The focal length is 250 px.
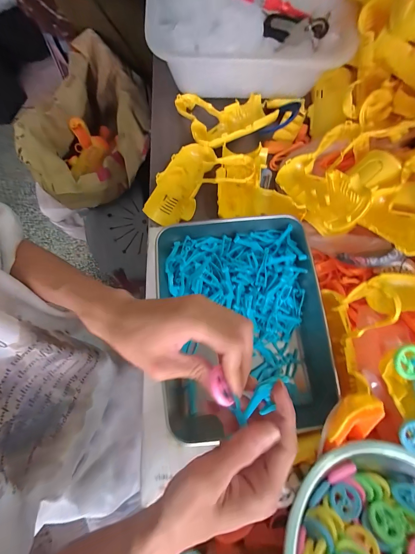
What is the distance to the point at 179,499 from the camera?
0.17m

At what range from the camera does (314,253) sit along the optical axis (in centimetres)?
35.5

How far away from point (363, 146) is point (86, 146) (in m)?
0.68

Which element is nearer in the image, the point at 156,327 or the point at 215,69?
the point at 156,327

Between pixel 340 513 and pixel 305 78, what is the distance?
1.813 ft

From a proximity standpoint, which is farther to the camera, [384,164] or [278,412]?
[384,164]

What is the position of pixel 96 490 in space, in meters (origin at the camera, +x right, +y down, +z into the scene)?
(-0.157, 0.302, 0.354)

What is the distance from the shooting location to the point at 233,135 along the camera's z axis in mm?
373

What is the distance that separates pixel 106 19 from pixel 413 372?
3.147 feet

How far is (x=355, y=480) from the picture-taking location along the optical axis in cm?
25.5

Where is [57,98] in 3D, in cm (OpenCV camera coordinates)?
(-42.6, -50.8, 71.1)

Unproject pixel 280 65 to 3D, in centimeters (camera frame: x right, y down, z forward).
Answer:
(10.2, -29.6, 35.0)

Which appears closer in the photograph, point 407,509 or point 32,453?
point 407,509

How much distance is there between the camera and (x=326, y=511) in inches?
9.61

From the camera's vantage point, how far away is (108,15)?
2.047 feet

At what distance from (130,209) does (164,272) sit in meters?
0.44

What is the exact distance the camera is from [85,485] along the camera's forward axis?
0.35 m

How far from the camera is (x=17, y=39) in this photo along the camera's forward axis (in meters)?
1.05

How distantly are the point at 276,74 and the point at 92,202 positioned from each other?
0.51m

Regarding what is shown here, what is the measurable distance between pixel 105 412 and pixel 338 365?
344mm

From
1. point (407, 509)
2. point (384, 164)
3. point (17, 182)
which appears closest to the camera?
point (407, 509)

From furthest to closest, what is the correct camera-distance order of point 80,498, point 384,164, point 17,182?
point 17,182, point 80,498, point 384,164

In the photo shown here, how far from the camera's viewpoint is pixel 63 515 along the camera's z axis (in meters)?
0.36
